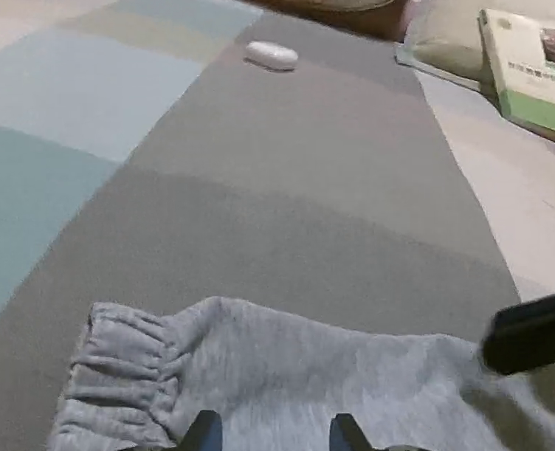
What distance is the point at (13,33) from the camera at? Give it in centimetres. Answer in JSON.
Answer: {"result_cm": 48.1}
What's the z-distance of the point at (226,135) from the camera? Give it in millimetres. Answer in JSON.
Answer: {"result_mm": 375}
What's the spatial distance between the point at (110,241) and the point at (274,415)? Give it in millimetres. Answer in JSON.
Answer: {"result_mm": 120}
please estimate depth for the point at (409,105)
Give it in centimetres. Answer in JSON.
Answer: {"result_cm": 58.7}
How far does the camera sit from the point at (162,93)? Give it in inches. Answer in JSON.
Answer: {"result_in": 16.4}
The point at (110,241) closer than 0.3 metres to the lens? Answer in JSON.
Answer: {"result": true}
